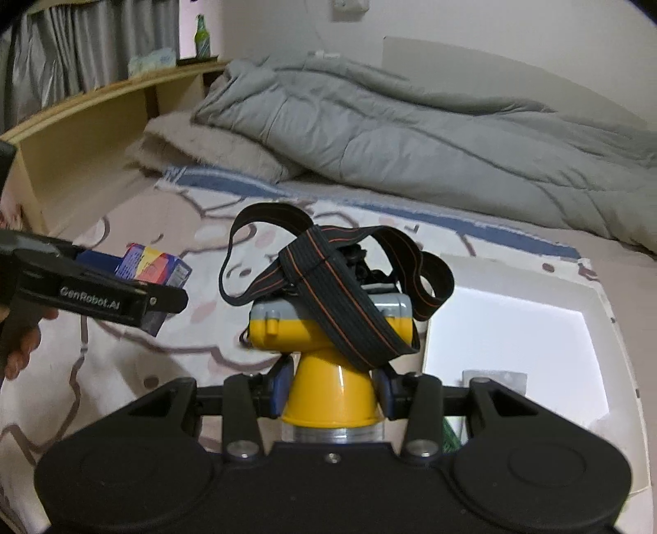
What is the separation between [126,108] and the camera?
0.771 m

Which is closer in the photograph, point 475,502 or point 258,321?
point 475,502

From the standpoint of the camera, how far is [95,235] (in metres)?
0.461

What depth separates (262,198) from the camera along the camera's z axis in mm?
599

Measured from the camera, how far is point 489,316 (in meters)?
0.372

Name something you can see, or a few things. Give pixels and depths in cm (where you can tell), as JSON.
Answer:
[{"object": "grey sachet", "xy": [512, 382]}, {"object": "white shallow box", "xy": [509, 329], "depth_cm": 35.3}, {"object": "yellow headlamp", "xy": [329, 361], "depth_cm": 11.7}]

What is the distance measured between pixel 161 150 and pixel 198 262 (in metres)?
0.474

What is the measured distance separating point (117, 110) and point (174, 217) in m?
0.666

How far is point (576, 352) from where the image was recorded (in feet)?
1.026

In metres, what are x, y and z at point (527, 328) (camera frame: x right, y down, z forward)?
(0.259, 0.058, 0.351)

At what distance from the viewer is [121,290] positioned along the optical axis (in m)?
0.122

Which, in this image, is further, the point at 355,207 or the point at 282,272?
the point at 355,207

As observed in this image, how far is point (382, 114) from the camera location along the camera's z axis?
2.307 feet

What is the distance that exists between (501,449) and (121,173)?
3.383ft

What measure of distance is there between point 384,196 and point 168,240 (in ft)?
1.526

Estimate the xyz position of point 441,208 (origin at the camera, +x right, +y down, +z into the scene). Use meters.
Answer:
(0.232, -0.169, 0.624)

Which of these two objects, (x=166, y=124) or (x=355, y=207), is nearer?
(x=355, y=207)

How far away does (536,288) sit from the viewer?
0.378 m
